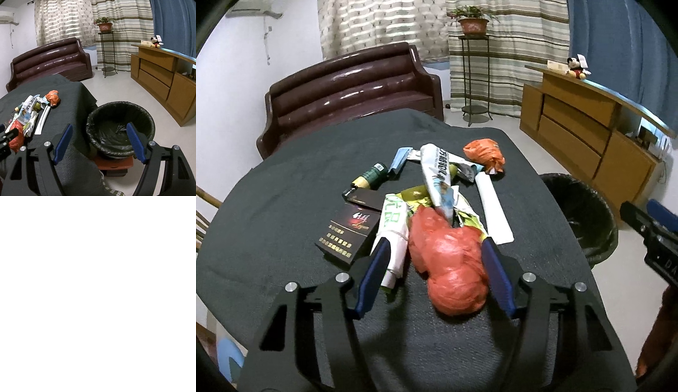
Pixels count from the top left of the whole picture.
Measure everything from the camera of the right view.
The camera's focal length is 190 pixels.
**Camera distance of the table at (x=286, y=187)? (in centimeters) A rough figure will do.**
26

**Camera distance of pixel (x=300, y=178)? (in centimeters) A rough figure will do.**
27

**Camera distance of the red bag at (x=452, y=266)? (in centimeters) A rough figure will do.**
11

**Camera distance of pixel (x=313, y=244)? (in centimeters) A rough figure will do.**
17

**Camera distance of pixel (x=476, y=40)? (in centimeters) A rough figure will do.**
137

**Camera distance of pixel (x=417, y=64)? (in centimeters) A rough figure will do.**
167

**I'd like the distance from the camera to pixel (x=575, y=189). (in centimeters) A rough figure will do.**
36

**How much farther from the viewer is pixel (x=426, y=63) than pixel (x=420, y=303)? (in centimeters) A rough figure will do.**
168

